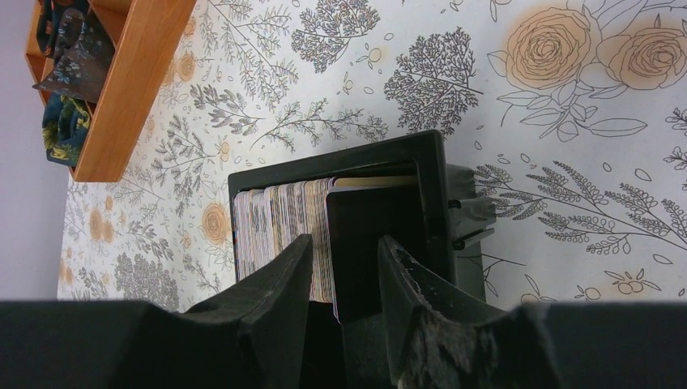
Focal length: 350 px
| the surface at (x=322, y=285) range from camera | 14.7 centimeters |
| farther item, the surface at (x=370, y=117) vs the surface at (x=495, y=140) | The surface at (x=370, y=117) |
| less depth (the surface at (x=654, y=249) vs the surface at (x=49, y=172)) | The surface at (x=654, y=249) |
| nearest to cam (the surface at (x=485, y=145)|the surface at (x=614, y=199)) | The surface at (x=614, y=199) |
